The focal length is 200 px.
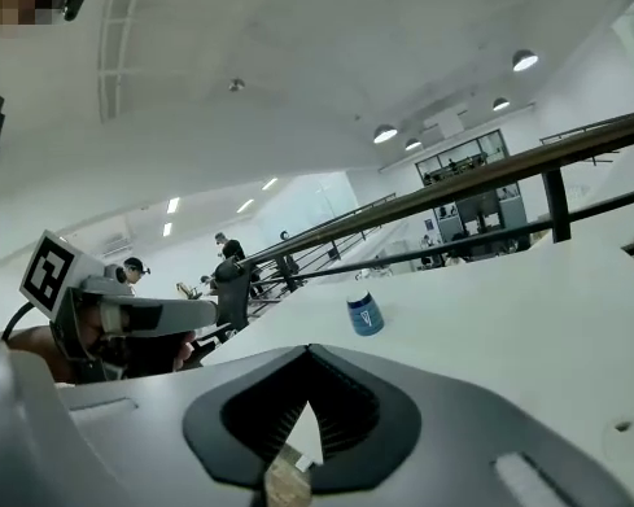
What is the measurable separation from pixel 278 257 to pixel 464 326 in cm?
113.1

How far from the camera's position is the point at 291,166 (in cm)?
351.4

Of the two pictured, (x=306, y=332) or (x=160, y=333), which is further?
(x=306, y=332)

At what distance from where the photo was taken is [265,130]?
2.902 m

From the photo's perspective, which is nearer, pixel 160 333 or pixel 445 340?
pixel 160 333

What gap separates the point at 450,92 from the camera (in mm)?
3811

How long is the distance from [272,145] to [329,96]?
1.504 m

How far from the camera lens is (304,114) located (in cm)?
330.8

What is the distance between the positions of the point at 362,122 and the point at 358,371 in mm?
5419

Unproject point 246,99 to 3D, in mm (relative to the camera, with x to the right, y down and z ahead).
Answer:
(-1066, -2380, 2438)

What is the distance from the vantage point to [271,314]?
0.850 metres

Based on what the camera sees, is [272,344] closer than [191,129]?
Yes

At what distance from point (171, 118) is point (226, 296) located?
8.041 feet

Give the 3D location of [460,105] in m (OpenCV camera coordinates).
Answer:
(4.031, -4.091, 3.937)

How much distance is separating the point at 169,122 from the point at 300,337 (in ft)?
9.944

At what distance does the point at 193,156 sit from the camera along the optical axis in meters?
2.239

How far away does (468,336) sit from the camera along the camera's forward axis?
0.296m

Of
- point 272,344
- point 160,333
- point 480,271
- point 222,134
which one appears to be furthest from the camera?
point 222,134

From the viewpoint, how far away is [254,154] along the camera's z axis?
2.908 m

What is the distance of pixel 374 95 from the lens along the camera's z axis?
349.1 cm

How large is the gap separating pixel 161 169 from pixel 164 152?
0.230 metres

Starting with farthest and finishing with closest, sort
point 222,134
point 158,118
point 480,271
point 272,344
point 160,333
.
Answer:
point 222,134 → point 158,118 → point 272,344 → point 480,271 → point 160,333

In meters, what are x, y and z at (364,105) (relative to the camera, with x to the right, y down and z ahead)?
(1.094, -3.315, 3.710)
